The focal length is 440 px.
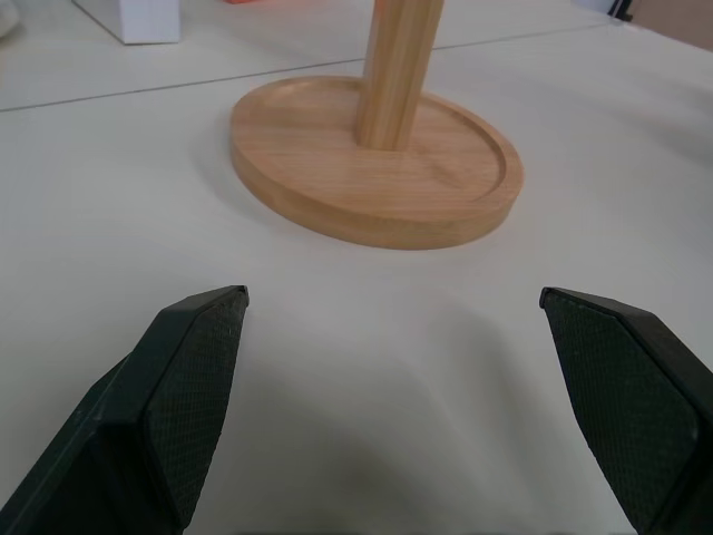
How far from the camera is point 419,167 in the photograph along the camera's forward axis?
0.18m

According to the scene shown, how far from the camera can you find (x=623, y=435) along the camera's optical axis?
0.231 ft

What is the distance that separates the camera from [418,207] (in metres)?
0.16

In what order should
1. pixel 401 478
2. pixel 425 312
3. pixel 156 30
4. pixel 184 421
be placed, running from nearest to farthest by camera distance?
pixel 184 421
pixel 401 478
pixel 425 312
pixel 156 30

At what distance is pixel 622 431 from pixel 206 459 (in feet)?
0.23

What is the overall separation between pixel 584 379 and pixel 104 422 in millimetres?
81

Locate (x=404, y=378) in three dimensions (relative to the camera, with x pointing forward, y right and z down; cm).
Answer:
(11.6, 1.3, 2.9)

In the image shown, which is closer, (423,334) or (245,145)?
(423,334)

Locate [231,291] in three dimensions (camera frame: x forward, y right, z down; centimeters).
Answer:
(9.4, -2.7, 0.5)

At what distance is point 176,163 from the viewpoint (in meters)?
0.18

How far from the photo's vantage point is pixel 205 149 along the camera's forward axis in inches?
7.49

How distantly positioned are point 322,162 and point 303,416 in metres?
0.10

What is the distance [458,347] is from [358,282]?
0.125ft

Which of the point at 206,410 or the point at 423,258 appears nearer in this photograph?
the point at 206,410

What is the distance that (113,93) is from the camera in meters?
0.21

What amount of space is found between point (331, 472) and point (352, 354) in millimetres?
31

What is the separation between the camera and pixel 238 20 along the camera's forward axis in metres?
0.32

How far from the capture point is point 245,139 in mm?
176

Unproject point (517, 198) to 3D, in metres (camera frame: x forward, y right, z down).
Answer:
(0.196, 0.072, -0.031)

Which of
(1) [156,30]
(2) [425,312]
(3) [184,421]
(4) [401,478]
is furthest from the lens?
(1) [156,30]

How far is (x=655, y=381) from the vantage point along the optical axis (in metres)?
0.06

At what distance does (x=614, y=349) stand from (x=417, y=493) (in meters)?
0.05

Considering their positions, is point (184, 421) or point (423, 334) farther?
point (423, 334)
